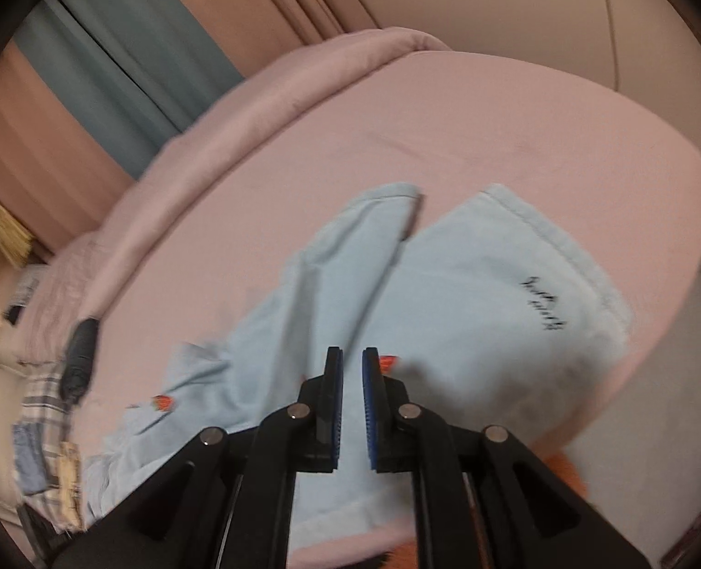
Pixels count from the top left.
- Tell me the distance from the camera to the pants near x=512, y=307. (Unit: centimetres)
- 16.3 centimetres
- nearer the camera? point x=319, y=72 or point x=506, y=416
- point x=506, y=416
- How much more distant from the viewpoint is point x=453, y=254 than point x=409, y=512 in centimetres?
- 8.2 centimetres
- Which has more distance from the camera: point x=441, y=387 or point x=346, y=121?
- point x=346, y=121
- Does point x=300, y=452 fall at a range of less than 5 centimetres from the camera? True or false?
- false
